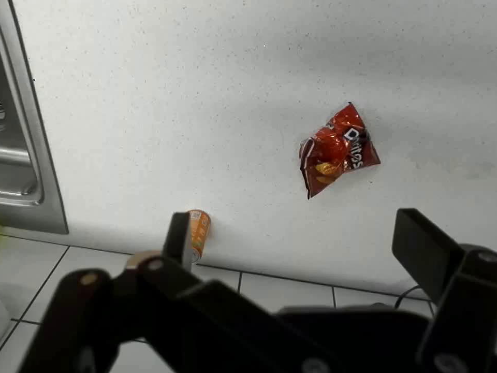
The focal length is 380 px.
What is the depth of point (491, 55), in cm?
50.9
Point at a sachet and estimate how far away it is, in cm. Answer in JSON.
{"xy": [339, 148], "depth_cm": 58.4}
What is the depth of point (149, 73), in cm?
60.9
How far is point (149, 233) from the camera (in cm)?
80.9
